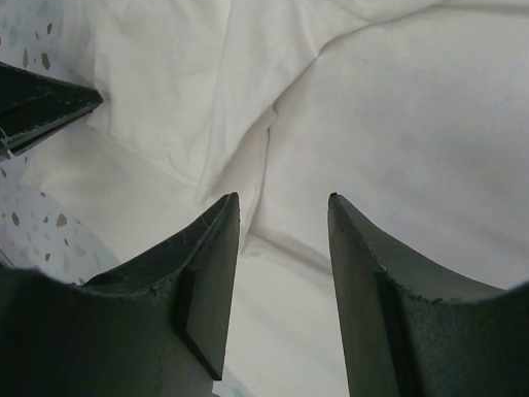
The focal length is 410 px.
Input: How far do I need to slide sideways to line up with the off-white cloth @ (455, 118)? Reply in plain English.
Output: With respect to the gripper tips, the lateral displacement of the off-white cloth @ (455, 118) is 8.7 centimeters to the right.
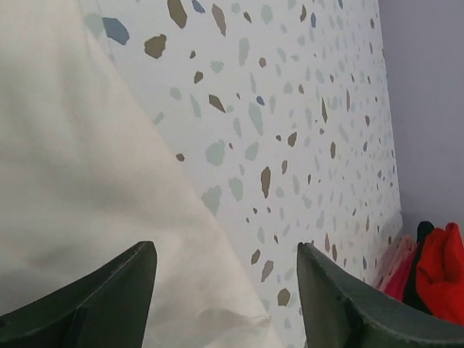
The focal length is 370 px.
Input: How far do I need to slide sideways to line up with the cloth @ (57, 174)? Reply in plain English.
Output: With respect to the gripper tips, the lateral displacement of the cloth @ (57, 174) is 7.4 centimeters to the left.
